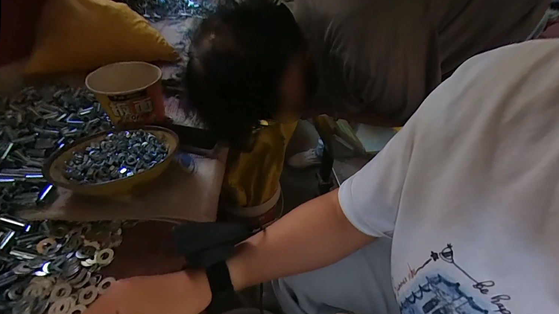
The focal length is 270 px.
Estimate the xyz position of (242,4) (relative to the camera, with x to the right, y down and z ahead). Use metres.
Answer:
(-0.057, -0.236, 0.406)

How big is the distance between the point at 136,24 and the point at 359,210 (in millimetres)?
906

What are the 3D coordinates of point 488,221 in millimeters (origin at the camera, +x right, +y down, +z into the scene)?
(152, 47, 196)

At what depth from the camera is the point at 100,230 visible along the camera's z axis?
0.398m

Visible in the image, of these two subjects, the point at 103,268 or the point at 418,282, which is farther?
the point at 103,268

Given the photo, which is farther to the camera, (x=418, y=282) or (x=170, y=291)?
(x=418, y=282)

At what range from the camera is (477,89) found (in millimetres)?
198

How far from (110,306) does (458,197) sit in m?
0.285

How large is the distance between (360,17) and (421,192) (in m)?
0.271

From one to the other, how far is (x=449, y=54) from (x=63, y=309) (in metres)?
0.738

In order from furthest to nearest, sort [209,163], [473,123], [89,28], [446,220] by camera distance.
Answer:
1. [89,28]
2. [209,163]
3. [446,220]
4. [473,123]

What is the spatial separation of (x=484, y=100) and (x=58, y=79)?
38.25 inches

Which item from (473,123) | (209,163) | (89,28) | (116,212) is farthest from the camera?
(89,28)

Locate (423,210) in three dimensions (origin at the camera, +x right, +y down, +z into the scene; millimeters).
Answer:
(128, 48, 239)

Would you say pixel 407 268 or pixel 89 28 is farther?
pixel 89 28

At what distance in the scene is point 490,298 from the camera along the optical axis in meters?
0.204

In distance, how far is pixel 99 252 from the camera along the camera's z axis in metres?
0.371

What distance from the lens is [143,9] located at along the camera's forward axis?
1282 mm

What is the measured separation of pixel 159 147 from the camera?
484mm

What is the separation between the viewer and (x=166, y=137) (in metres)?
0.495

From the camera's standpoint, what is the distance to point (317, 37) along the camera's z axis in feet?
1.363

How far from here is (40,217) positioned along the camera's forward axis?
0.394 metres
